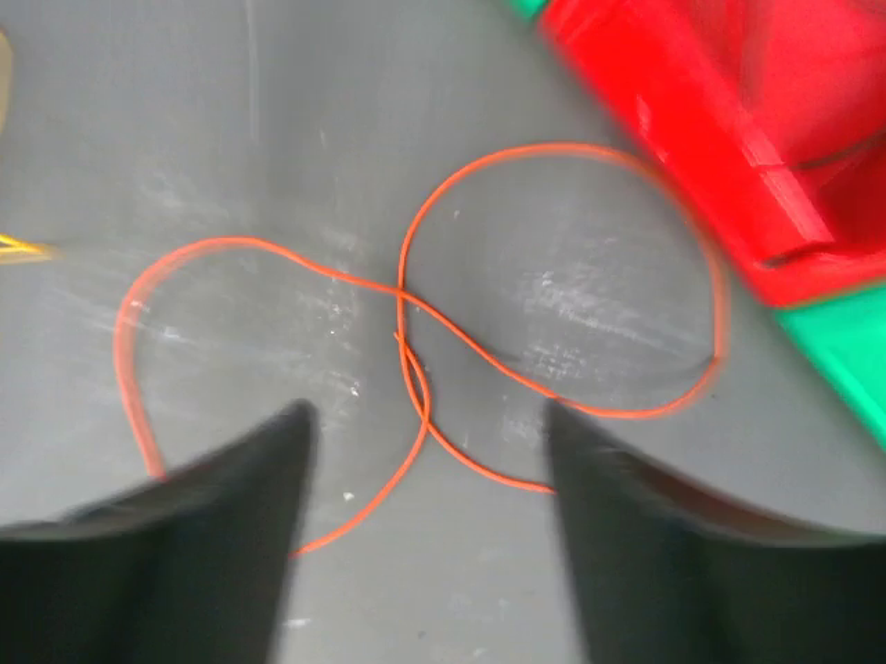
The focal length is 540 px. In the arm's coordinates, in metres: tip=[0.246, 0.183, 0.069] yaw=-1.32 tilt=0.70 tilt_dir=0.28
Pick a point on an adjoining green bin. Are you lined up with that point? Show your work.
Adjoining green bin: at (841, 331)
Where the gripper would land, going straight down: (434, 360)
Offset right in the image ≈ 0.126 m
Offset up in the image ≈ 0.020 m
Image right, in the arm's axes = (cos(yaw), sin(yaw)) = (cos(-1.32), sin(-1.32)) = (0.248, -0.969)
Image up, in the arm's axes = (-sin(yaw), cos(yaw)) = (0.969, 0.248)
Move = offset right × image right + offset up × image up = 0.126 × (0.248, -0.969) + 0.020 × (0.969, 0.248) = (0.051, -0.117) m
New position = tip + move = (0.246, 0.183) + (0.051, -0.117) = (0.297, 0.066) m
Distance to move = √(0.051² + (-0.117)²) = 0.128 m
Lined up (within 0.02 m)? 0.128 ≥ 0.02, so no
